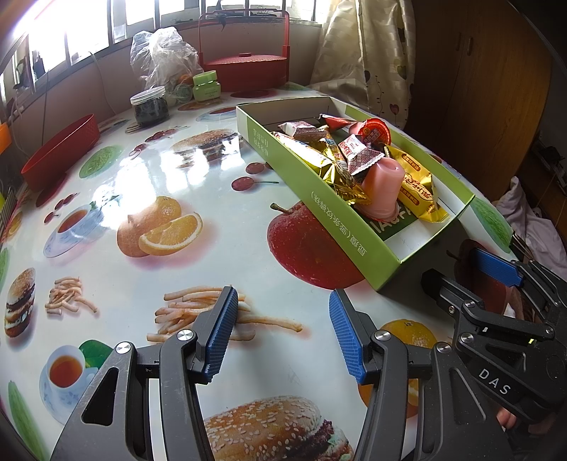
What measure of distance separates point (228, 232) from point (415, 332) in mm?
148

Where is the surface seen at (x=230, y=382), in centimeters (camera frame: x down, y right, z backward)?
(7.7, -2.7, -9.6)

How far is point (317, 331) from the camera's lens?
116mm

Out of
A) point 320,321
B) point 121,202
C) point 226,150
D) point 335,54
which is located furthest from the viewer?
point 335,54

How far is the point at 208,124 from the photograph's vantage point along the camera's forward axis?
10.98 inches

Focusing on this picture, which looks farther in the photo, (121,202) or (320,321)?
(121,202)

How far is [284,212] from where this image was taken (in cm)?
17.0

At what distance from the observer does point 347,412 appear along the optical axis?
3.37 inches

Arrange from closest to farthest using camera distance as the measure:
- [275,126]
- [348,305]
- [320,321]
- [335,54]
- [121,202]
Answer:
[348,305] < [320,321] < [121,202] < [275,126] < [335,54]

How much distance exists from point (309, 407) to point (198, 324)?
73 mm

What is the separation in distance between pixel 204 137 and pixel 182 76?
10.78 inches

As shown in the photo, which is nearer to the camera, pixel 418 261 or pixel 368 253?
pixel 368 253

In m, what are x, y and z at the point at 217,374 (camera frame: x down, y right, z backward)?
(0.074, -0.035, -0.098)

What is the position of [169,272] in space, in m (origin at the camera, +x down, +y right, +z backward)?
(0.023, -0.077, -0.135)

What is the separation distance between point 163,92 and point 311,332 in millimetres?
434

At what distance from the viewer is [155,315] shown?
11.5 centimetres

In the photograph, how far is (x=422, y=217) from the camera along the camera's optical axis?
0.164 m

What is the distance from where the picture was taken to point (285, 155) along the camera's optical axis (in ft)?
0.557

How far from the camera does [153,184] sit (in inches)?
7.52

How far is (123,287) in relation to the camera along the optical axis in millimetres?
124

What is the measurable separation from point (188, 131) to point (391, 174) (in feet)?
0.884

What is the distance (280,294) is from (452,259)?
0.150 m

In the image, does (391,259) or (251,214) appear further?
(251,214)
